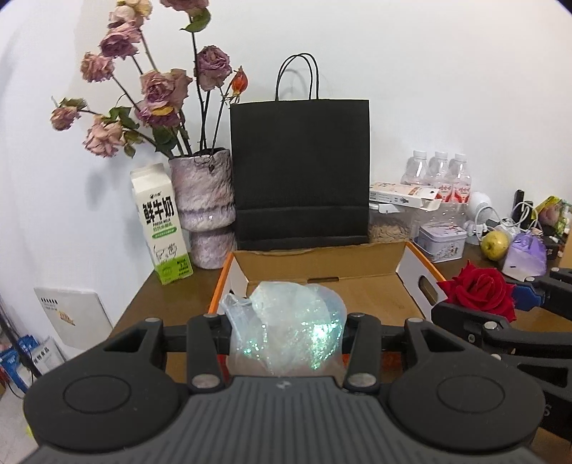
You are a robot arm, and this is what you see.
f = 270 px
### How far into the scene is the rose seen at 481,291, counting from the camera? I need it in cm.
12.5

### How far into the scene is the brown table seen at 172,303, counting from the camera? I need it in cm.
45.4

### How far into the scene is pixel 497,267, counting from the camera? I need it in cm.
46.9

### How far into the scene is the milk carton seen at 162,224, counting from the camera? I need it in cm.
47.5

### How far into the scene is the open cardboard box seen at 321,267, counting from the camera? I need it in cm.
48.8

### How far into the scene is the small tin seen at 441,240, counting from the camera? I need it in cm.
50.2

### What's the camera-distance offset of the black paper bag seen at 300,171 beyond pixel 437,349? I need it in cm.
40.2

